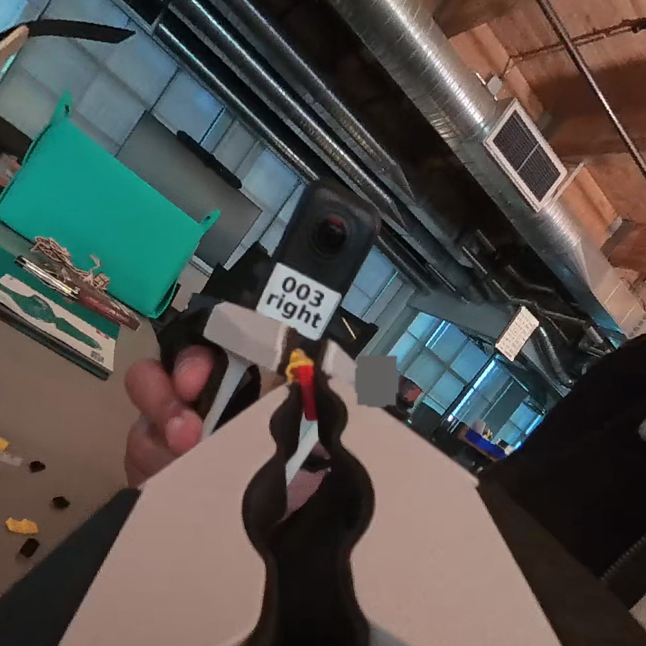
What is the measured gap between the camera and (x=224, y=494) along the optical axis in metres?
0.09

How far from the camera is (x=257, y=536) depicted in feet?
0.28

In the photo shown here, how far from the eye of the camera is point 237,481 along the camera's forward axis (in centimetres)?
9.3

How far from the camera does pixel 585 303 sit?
489.6 cm

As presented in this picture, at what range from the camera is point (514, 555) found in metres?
0.08

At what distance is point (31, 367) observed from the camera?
57.4cm

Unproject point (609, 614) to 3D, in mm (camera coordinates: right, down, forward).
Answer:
(38, 39, 67)

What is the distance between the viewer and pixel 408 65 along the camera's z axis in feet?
12.78

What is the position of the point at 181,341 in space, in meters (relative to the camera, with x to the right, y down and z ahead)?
(-0.060, 0.012, 0.234)

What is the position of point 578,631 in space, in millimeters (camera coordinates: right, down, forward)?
(33, 40, 64)

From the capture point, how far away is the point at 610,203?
5.19 metres

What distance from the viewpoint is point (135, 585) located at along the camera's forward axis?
0.231ft
